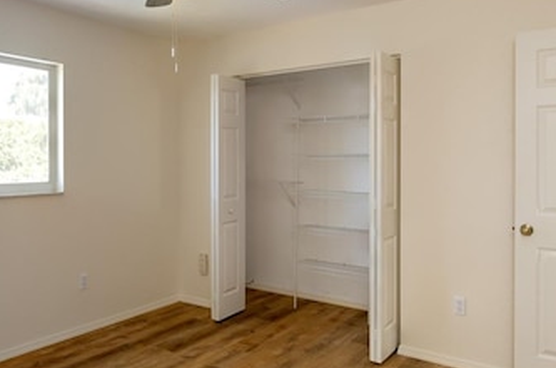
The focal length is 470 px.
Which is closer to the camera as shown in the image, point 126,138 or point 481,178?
point 481,178

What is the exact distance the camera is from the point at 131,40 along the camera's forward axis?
4.05 m

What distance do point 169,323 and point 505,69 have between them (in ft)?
10.5

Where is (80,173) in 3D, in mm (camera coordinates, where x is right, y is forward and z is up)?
(-1590, 3699, 92)

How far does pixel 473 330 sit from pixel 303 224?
2.03 metres

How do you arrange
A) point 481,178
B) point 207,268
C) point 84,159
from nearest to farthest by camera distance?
point 481,178 → point 84,159 → point 207,268

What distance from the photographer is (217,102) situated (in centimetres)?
397

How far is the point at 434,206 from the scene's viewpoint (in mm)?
3275

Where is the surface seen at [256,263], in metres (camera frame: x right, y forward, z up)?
(-0.25, 5.21, -0.87)

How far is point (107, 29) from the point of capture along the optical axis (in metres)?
3.83

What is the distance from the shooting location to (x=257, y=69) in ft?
13.3

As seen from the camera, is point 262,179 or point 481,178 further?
point 262,179

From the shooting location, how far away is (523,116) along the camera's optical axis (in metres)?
2.81

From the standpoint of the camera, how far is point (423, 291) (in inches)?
132

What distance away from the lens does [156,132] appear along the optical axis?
14.2ft

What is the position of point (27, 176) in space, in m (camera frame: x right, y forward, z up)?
(-1.89, 3.44, 0.06)

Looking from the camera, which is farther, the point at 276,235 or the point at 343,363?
the point at 276,235

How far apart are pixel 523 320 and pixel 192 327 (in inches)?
96.6

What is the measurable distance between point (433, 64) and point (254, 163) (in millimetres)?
2439

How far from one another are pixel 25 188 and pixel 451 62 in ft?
10.4

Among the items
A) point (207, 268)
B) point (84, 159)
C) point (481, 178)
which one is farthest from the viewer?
point (207, 268)

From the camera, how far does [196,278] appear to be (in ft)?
15.0

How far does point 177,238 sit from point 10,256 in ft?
5.35
